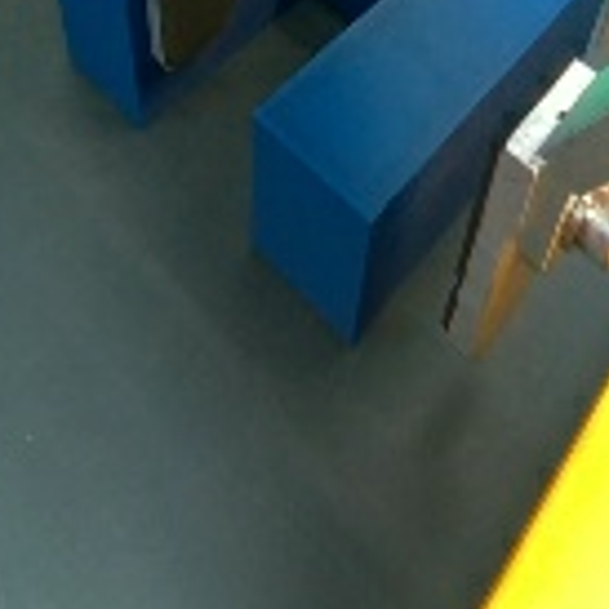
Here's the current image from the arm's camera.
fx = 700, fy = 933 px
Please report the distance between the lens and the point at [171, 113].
17.7 cm

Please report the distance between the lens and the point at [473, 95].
14.3 cm

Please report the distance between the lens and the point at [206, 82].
18.3 cm

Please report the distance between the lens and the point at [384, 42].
14.8 cm

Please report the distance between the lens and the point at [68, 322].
14.6 cm

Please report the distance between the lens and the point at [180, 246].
15.8 cm

